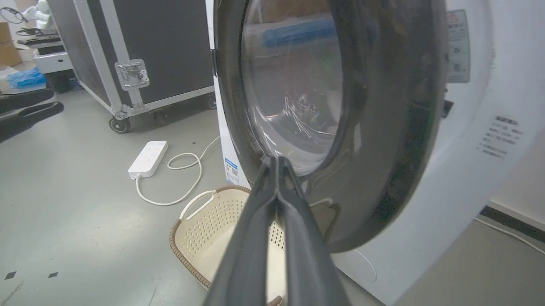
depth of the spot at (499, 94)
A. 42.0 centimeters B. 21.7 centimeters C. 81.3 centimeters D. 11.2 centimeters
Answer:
B. 21.7 centimeters
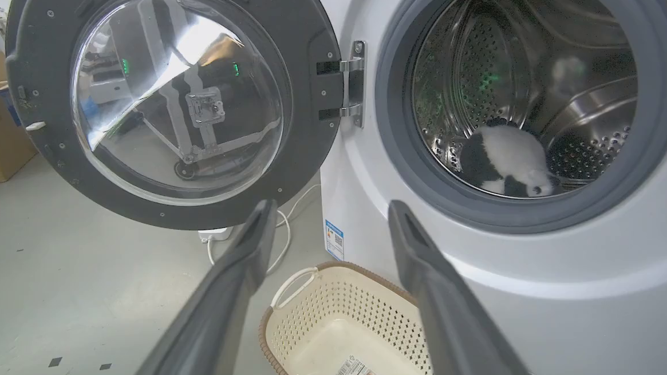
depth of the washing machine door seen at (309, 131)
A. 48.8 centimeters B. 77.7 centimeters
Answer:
A. 48.8 centimeters
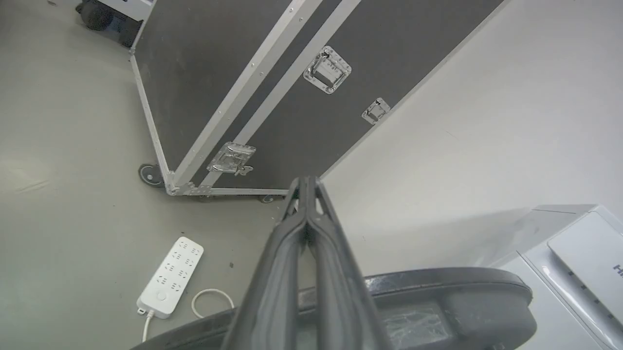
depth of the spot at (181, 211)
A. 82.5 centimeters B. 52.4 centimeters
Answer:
A. 82.5 centimeters
